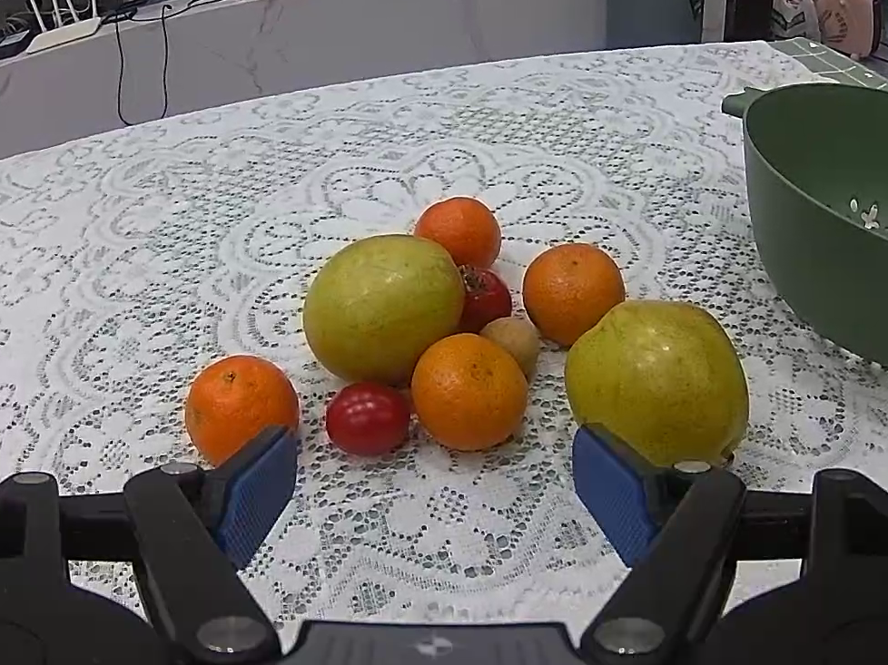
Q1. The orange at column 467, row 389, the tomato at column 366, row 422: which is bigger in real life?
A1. the orange

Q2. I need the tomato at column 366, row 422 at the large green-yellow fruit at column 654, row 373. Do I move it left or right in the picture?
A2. right

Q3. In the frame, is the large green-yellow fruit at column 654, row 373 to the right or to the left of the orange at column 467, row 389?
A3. right

